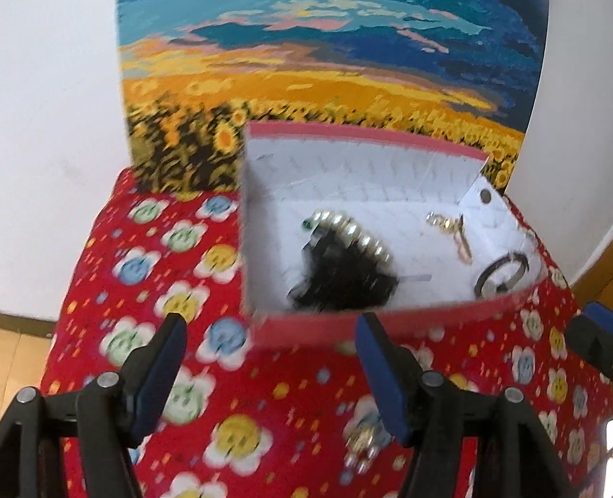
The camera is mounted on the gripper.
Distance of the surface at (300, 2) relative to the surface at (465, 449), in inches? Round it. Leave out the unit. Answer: 15
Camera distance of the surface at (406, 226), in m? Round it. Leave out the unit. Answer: 0.31
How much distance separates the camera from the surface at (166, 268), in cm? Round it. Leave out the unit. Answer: 23
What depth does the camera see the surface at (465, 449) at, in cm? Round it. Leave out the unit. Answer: 16
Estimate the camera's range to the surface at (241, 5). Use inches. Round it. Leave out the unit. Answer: 7
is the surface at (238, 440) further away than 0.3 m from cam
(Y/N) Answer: N
